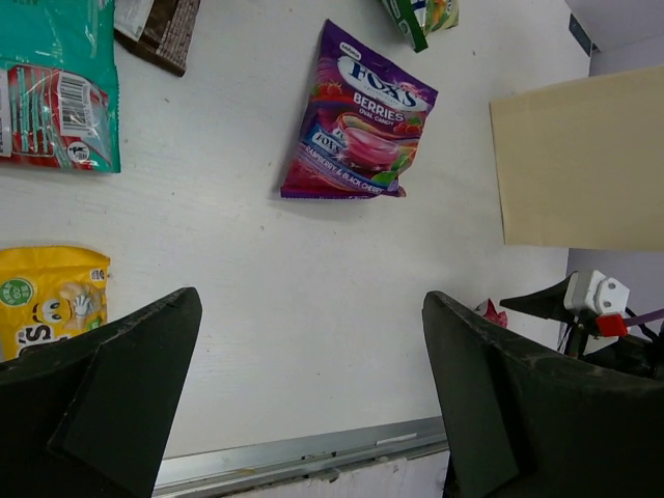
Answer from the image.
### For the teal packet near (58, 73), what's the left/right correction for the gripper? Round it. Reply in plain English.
Just about 15 cm to the left.

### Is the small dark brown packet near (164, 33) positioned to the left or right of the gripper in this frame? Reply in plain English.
left

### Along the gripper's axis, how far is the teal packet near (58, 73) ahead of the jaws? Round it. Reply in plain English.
14 cm forward.

